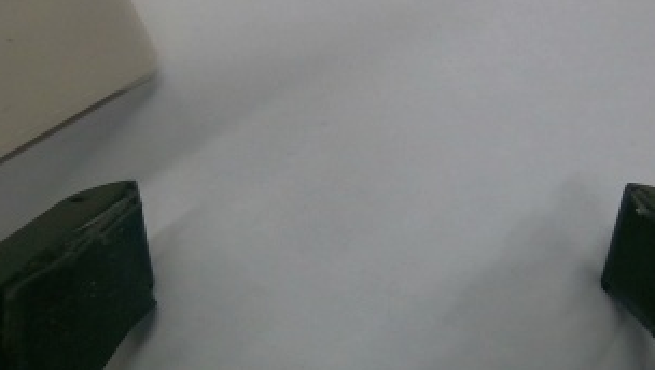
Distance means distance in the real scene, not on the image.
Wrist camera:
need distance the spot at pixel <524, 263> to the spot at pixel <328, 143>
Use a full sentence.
The actual distance between the spot at pixel <524, 263> and the spot at pixel <328, 143> is close to 2.0 inches.
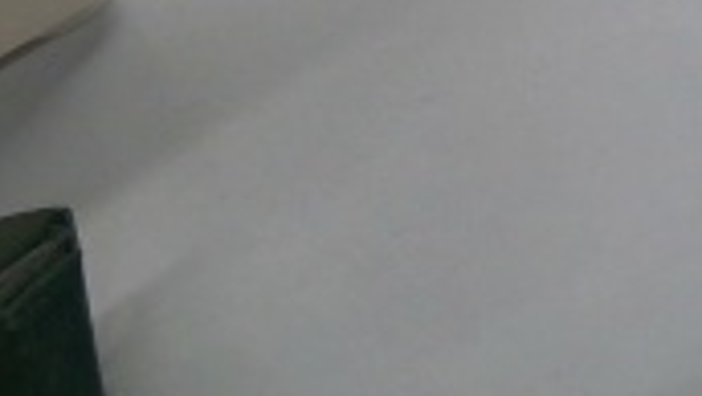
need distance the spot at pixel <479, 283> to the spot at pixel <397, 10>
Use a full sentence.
The actual distance between the spot at pixel <479, 283> and the spot at pixel <397, 10> is close to 1.6 inches.
